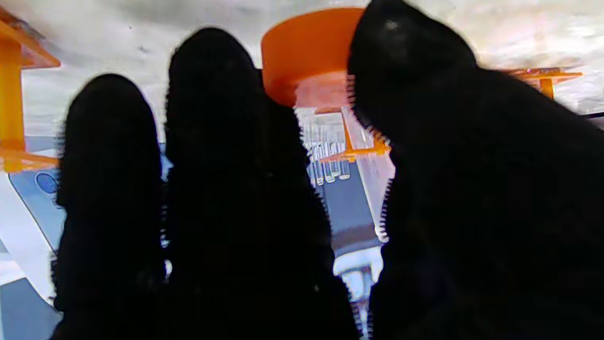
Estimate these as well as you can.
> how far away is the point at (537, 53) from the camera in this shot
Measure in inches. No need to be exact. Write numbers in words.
twelve inches
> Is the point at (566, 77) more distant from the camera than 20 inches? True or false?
false
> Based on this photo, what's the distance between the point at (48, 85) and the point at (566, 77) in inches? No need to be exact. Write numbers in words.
fifteen inches
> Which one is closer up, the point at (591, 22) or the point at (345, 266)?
the point at (591, 22)
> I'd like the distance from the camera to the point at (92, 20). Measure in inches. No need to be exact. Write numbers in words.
seven inches
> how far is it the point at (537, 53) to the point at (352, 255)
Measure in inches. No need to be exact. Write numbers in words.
forty inches
